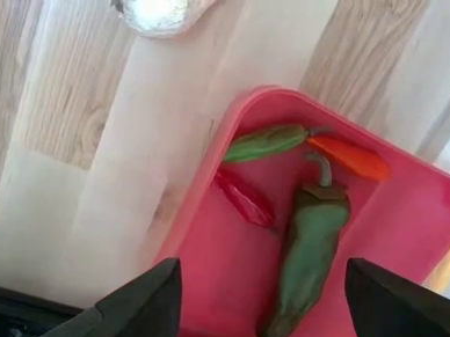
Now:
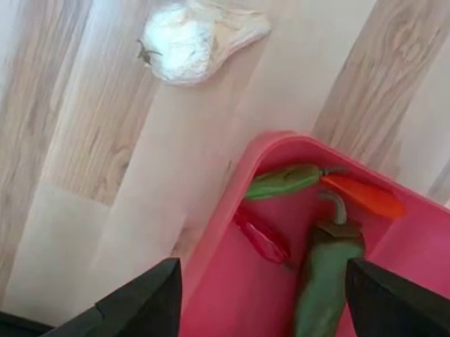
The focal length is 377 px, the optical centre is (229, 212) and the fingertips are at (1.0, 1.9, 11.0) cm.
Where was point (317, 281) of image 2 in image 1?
[302, 245]
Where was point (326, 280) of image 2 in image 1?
[311, 244]
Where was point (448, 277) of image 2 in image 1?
[432, 238]
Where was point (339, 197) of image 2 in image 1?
[325, 159]
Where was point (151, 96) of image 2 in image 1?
[127, 50]
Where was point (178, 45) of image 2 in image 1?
out of view
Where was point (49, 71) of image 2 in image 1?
[14, 20]
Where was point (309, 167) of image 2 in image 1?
[294, 127]
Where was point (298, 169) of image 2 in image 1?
[283, 130]
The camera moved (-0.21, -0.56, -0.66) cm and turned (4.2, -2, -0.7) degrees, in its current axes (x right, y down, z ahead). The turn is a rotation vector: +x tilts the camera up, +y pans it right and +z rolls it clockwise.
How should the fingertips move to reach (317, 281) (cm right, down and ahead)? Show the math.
Match in image 1: (302, 245)
Lens distortion: small
Without the rotation = (302, 245) rotated by (-4.2, 2, 0.7) degrees = (316, 274)
Parallax in y = 274 − 281 = -7 px, too small to triangulate
Depth by eye ≈ 21.8 cm
Right of the camera = (x − centre x) × depth / focal length = (317 − 229) × 21.8 / 377 = 5.1 cm
Down from the camera = (y − centre y) × depth / focal length = (281 − 212) × 21.8 / 377 = 4.0 cm
Offset = (right, down, depth) − fingertips = (5.1, 4.0, 21.8) − (1.0, 1.9, 11.0) = (4.1, 2.1, 10.8) cm
Between the fingers? no
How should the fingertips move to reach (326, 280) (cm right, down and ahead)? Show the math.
Match in image 1: (311, 244)
Lens distortion: small
Without the rotation = (311, 244) rotated by (-4.2, 2, 0.7) degrees = (325, 274)
Parallax in y = 274 − 280 = -6 px, too small to triangulate
Depth by eye ≈ 21.6 cm
Right of the camera = (x − centre x) × depth / focal length = (326 − 229) × 21.6 / 377 = 5.6 cm
Down from the camera = (y − centre y) × depth / focal length = (280 − 212) × 21.6 / 377 = 3.9 cm
Offset = (right, down, depth) − fingertips = (5.6, 3.9, 21.6) − (1.0, 1.9, 11.0) = (4.6, 2.0, 10.6) cm
Between the fingers? no
